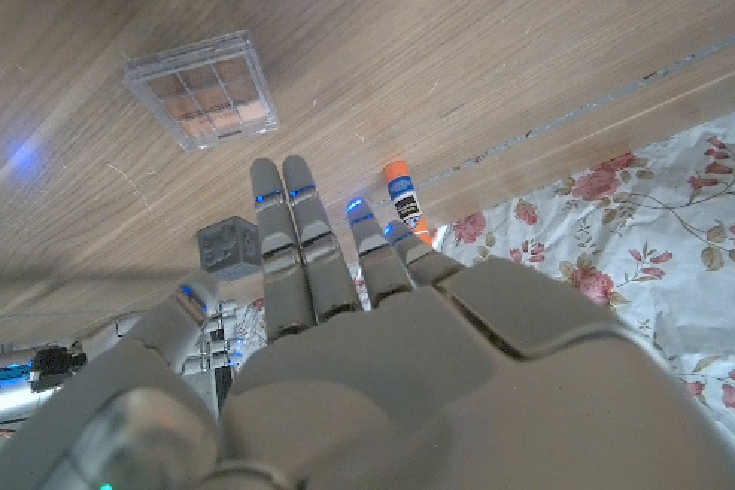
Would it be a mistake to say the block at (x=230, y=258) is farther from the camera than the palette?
no
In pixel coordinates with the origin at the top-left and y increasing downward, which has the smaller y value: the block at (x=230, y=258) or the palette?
the palette
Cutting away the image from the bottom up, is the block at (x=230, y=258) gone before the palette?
yes
